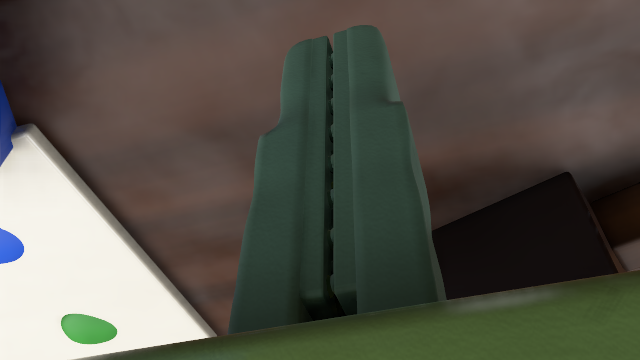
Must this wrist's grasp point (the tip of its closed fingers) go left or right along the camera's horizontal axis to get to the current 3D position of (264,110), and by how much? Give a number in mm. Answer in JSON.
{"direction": "left", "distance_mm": 27}

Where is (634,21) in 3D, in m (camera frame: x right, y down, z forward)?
(0.106, -0.053, 0.179)

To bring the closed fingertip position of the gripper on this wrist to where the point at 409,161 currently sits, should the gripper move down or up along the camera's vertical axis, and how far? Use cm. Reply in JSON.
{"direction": "down", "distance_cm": 3.6}

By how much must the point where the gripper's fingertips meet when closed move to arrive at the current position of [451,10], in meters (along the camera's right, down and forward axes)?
(0.038, -0.018, 0.036)

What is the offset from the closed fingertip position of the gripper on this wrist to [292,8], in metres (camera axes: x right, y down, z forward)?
(-0.015, -0.019, 0.037)

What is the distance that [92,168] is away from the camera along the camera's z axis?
0.229m

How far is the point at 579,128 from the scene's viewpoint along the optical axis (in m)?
0.210

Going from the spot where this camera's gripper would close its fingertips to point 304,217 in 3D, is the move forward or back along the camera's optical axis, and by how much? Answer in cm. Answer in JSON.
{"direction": "back", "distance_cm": 6.0}

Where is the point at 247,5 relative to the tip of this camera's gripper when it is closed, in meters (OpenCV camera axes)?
(-0.030, -0.020, 0.036)

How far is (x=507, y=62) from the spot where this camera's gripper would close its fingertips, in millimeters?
79

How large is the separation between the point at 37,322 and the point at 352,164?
0.931 ft

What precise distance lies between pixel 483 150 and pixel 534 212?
34mm

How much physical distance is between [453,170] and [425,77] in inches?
1.95

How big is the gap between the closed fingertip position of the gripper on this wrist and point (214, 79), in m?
0.072

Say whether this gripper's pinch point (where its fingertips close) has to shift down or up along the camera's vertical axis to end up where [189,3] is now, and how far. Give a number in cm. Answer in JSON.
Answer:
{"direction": "up", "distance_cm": 2.0}

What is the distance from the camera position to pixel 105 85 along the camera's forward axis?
7.86 inches

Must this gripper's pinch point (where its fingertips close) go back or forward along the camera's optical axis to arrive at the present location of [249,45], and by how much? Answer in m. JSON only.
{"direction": "forward", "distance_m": 0.046}

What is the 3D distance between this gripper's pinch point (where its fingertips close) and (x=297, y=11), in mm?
44

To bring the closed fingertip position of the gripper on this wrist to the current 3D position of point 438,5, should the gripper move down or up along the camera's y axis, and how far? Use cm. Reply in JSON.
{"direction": "up", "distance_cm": 1.9}

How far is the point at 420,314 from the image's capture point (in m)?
0.049
